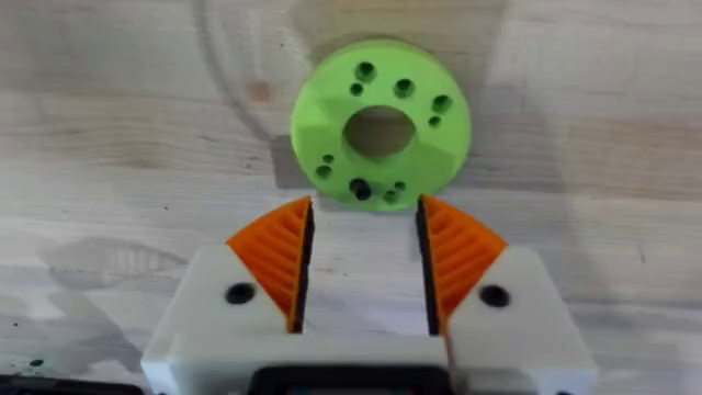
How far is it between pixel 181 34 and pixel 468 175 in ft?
0.554

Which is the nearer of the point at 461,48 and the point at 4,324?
the point at 461,48

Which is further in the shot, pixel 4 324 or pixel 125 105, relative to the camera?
pixel 4 324

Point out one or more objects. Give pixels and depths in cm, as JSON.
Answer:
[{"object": "lime-green disc", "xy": [381, 121], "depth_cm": 21.4}]

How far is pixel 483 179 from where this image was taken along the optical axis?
23.2cm

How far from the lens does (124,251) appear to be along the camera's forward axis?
0.926 ft

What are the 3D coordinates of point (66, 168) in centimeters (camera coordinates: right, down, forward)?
(-17.8, -1.4, 24.6)

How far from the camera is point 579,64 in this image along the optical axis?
0.194 meters

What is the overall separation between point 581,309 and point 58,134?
1.175 ft

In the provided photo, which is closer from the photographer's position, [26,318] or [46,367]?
[26,318]

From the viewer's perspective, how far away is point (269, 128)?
0.731 ft

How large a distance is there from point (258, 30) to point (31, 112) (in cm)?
14.4

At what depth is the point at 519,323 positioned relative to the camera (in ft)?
0.349

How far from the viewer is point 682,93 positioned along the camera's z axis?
198 mm

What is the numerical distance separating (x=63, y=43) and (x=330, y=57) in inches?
5.45

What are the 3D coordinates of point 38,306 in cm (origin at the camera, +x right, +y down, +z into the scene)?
(-25.5, 9.3, 32.2)

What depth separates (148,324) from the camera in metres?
0.326

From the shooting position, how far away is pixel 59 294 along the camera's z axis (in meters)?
0.312
